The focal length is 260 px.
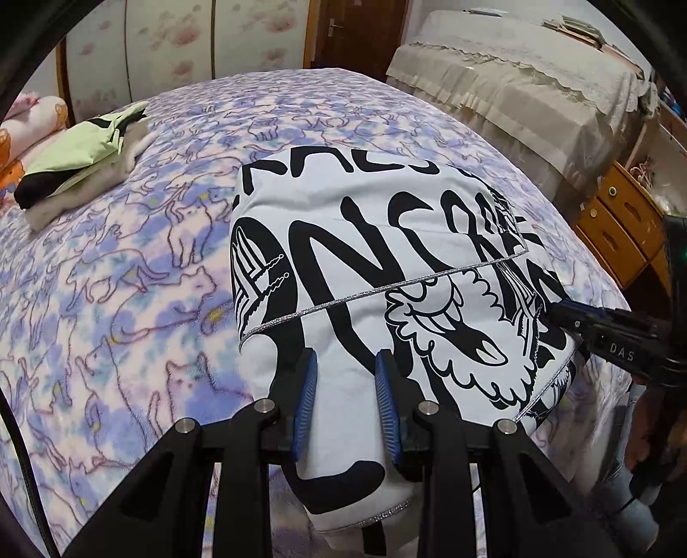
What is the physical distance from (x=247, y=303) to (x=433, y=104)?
1.432 meters

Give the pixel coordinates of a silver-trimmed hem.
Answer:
[386,287]

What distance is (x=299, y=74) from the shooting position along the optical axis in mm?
866

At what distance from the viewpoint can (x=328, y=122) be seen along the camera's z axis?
0.440 meters

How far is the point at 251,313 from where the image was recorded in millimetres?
136

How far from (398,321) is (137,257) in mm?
253

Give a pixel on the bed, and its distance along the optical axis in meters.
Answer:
(128, 257), 0.206 meters

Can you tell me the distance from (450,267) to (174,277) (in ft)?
0.759

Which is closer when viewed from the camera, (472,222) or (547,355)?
(547,355)

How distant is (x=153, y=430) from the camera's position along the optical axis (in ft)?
0.414

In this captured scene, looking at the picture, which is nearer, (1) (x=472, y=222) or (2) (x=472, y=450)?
(2) (x=472, y=450)

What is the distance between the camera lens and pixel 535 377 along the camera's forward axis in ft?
0.450

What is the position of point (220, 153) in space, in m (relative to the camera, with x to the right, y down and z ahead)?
(-0.194, -0.220, 0.346)

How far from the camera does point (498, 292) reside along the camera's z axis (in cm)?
18.5

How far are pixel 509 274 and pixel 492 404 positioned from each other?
125 mm

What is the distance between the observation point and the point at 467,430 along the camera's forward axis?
0.070 m

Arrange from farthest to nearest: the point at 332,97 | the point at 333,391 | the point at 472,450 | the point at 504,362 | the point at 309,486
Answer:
the point at 332,97 > the point at 504,362 > the point at 333,391 > the point at 309,486 > the point at 472,450

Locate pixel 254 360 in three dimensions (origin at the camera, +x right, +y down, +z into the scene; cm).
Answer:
(-4.3, 3.4, 12.2)

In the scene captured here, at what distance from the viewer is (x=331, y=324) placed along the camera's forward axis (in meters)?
0.135

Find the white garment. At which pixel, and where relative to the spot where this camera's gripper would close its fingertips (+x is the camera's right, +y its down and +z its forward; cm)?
(365, 240), offset (1.6, -7.0, 4.6)
